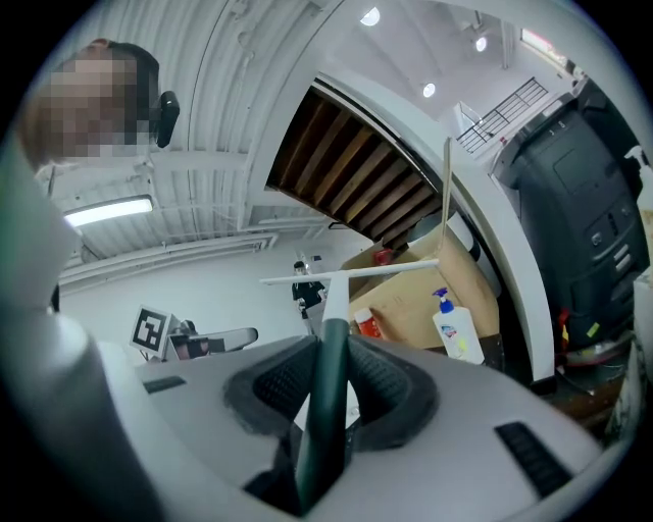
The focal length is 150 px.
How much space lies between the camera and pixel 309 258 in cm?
327.2

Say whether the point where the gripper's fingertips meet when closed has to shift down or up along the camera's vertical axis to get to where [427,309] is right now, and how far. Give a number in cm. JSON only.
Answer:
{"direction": "down", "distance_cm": 9.0}

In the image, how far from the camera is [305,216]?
283.1cm

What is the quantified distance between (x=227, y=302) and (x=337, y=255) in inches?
99.25

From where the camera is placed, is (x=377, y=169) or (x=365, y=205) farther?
(x=365, y=205)

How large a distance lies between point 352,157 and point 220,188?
166.3 centimetres

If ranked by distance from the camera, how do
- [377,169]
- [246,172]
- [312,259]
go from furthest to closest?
[312,259] → [377,169] → [246,172]

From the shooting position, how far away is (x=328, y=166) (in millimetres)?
1697

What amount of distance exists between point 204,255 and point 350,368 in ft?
9.179

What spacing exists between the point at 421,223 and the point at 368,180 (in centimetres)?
96.2

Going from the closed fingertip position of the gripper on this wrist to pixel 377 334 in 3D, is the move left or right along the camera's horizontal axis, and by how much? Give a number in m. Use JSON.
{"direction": "right", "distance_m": 0.155}

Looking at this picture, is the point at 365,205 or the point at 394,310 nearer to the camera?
the point at 394,310

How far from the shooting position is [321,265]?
3.342 metres

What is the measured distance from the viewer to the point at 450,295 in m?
0.319

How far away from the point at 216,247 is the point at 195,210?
618mm

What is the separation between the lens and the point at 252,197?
1715 millimetres

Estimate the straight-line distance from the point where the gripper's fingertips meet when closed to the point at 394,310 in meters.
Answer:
0.424

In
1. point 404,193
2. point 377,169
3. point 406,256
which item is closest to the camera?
point 406,256

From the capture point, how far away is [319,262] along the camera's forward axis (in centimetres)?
335.0

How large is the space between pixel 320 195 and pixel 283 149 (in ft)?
2.459

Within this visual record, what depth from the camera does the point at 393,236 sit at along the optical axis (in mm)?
2481

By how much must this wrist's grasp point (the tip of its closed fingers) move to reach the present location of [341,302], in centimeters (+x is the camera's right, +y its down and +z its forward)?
(1.4, -1.6, 2.2)

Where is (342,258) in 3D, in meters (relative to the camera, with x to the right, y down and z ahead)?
(0.230, -0.005, 3.736)

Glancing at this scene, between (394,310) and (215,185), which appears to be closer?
(394,310)

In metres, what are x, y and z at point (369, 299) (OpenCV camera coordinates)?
(0.129, 0.142, 0.520)

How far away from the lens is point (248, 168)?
1347 millimetres

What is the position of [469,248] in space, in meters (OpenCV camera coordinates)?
(1.048, -0.080, 0.946)
